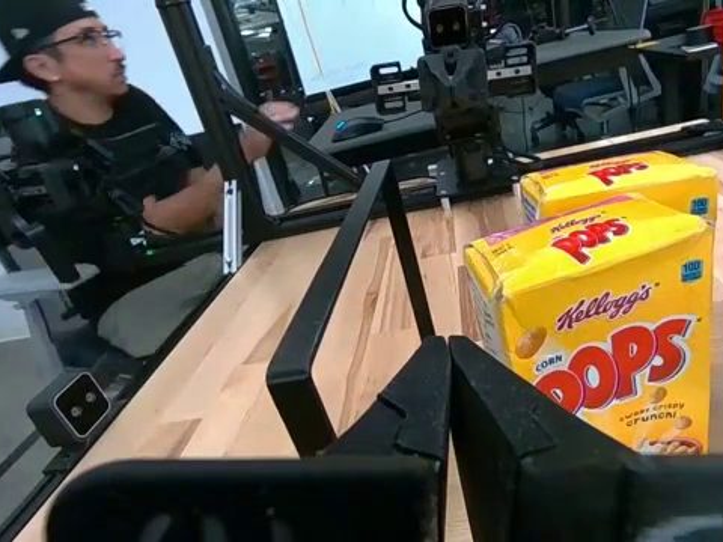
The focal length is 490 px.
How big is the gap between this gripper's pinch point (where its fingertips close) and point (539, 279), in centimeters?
5.5

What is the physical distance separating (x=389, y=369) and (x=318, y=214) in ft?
1.501

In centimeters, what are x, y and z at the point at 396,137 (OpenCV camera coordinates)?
(8.1, -29.6, 108.5)

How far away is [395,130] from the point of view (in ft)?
3.591

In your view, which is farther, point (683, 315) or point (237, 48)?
point (237, 48)

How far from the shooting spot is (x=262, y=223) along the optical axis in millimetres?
808

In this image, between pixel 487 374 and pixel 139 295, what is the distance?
766mm

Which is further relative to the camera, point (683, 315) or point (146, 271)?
point (146, 271)

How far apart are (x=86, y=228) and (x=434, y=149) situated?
0.706 meters

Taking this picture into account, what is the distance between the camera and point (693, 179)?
188 millimetres

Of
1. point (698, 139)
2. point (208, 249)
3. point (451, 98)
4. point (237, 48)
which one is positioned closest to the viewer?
point (451, 98)

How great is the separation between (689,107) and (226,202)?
114.58 inches

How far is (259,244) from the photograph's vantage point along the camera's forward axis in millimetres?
814

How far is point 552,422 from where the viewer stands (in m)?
0.064

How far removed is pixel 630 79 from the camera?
302.3 cm

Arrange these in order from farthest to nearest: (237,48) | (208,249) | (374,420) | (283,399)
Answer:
1. (237,48)
2. (208,249)
3. (283,399)
4. (374,420)

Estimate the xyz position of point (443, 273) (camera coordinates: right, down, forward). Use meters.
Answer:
(0.094, 0.003, 0.547)

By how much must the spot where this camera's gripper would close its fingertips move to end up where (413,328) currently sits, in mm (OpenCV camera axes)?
(29, 36, 351)

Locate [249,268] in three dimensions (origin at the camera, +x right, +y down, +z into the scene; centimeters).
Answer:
(-16.0, -0.3, 72.5)

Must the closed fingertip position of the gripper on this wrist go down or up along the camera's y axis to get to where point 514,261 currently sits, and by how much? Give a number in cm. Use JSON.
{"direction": "up", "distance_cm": 2.2}

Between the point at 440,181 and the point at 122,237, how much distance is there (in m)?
0.560

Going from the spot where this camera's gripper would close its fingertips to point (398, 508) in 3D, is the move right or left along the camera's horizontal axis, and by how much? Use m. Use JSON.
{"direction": "left", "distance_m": 0.018}

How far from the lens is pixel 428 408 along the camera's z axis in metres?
0.070

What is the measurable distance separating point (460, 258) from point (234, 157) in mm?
394

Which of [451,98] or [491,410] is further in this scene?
[451,98]

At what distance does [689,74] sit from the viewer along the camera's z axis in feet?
8.231

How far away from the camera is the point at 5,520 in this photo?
36.4 cm
